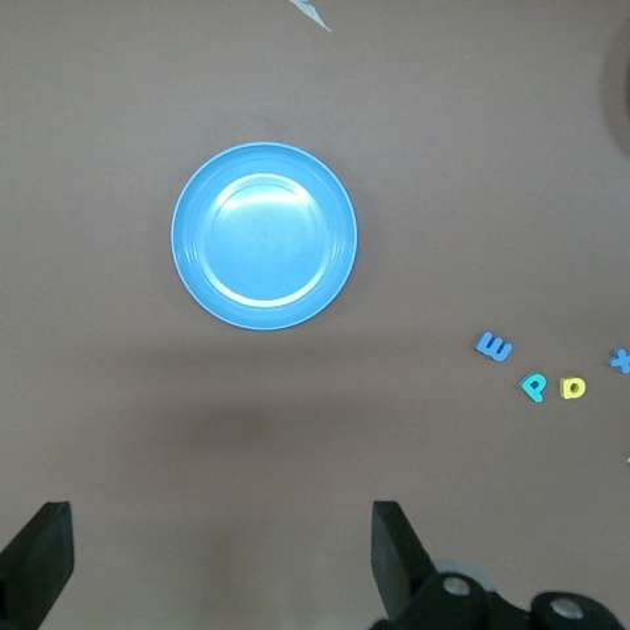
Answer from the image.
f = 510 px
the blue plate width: 0.20m
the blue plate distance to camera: 0.55m
